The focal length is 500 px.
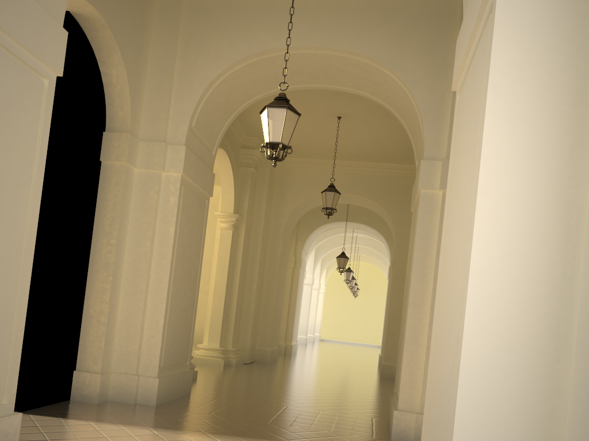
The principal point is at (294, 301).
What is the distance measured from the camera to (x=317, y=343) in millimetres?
33346

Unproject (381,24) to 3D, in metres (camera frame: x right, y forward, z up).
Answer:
(1.28, 7.39, 4.06)

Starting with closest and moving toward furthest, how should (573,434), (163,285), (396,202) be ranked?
(573,434), (163,285), (396,202)

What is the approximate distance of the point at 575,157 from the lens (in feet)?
8.64

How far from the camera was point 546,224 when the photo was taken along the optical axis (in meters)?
2.64

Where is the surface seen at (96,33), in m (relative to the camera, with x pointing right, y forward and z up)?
(-2.66, 6.79, 3.61)

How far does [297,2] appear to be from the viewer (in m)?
7.60

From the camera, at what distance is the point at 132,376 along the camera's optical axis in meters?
7.57

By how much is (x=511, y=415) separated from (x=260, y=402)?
664cm

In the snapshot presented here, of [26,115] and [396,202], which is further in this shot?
[396,202]

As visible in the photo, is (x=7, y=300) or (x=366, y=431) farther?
(x=366, y=431)

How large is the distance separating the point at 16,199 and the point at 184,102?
4.15m

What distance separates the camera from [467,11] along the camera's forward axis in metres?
3.64

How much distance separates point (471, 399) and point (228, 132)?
1200 cm

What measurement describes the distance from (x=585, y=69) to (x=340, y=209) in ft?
59.0

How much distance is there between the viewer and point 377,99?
8.64 m

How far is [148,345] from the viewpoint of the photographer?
7686 mm

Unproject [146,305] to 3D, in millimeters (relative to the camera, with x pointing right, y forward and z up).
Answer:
(-2263, 7697, -68)

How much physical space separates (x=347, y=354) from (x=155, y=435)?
63.7 feet

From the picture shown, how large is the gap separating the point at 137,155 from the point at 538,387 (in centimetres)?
681

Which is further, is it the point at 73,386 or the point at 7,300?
the point at 73,386

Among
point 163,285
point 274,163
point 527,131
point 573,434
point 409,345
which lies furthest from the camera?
point 163,285

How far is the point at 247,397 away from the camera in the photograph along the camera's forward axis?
931 cm
